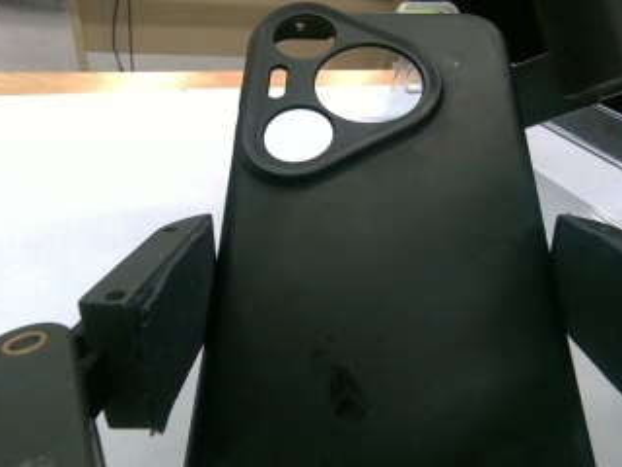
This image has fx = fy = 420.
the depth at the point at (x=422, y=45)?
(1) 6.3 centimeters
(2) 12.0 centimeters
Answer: 2
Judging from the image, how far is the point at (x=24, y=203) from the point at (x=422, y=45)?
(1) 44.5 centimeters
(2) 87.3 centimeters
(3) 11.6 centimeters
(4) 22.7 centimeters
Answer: 4
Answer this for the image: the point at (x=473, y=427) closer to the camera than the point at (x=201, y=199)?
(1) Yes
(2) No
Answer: 1
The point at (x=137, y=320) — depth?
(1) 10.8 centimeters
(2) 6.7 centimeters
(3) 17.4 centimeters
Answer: 2
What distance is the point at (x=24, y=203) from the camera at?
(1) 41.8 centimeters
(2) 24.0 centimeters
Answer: 2
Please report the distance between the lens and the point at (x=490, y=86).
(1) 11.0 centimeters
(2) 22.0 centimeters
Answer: 1
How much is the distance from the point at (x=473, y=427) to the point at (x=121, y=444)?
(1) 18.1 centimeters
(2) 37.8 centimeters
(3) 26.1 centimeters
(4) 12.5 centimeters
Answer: 4
